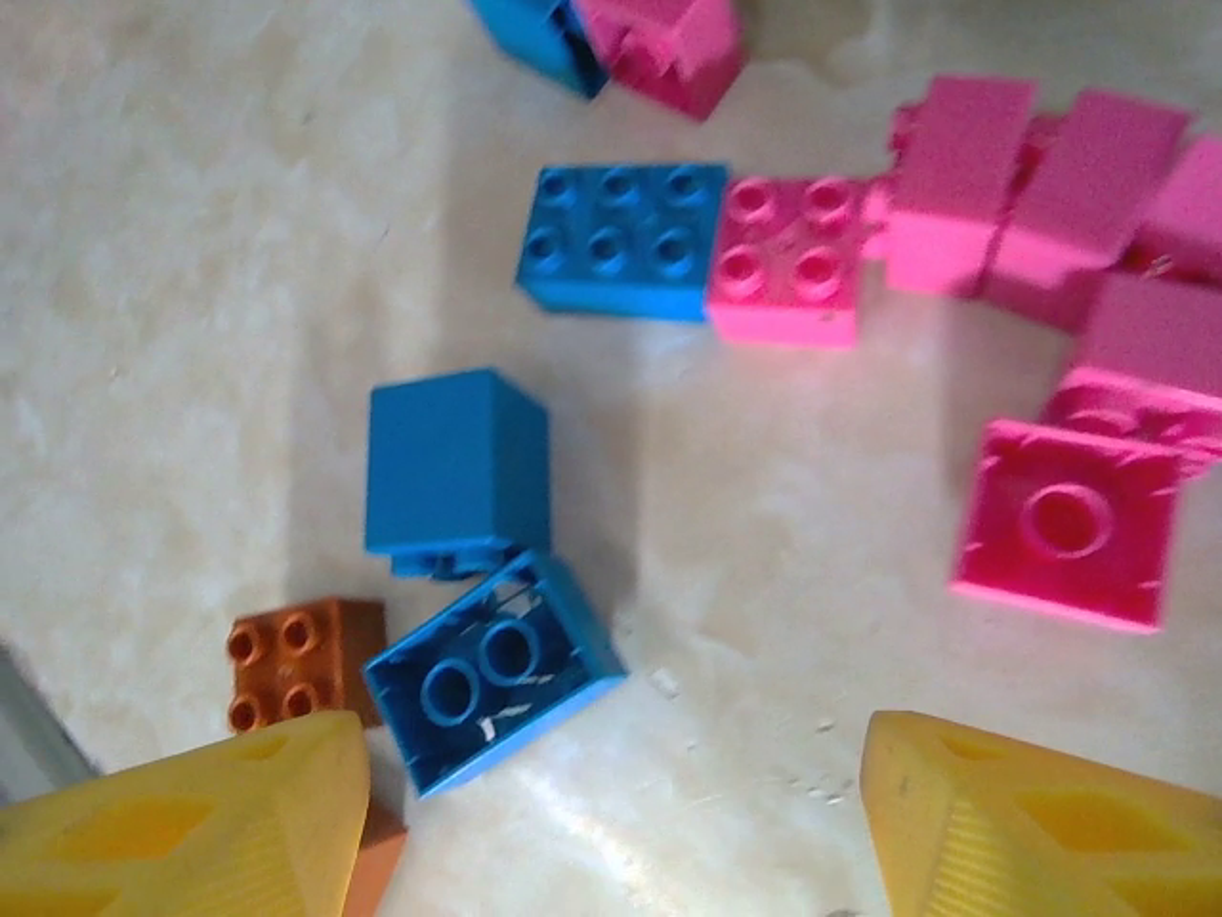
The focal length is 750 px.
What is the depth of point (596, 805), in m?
0.17
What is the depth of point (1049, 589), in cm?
12.7
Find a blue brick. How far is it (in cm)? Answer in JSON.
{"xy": [617, 243], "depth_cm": 16.9}
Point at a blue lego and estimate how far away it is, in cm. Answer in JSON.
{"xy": [461, 488], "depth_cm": 15.9}
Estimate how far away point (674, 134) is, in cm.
19.8
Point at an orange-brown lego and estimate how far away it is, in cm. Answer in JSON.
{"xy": [298, 658], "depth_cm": 17.7}
